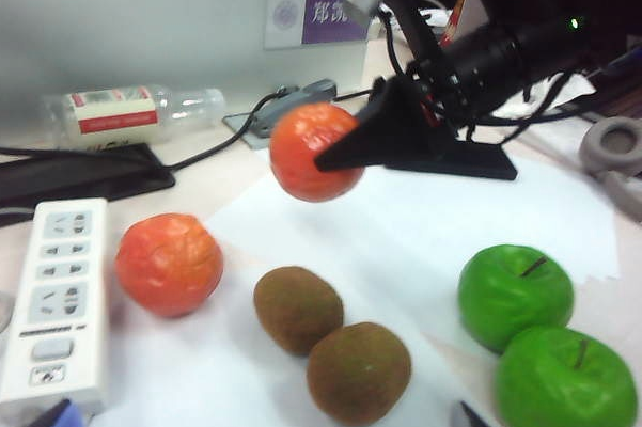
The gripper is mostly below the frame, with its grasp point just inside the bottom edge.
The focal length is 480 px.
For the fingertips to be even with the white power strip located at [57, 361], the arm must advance 14.3 centimeters.
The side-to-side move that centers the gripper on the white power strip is 14.0 centimeters left.
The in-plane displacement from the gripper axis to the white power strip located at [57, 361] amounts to 14.0 centimeters left and 13.6 centimeters down.
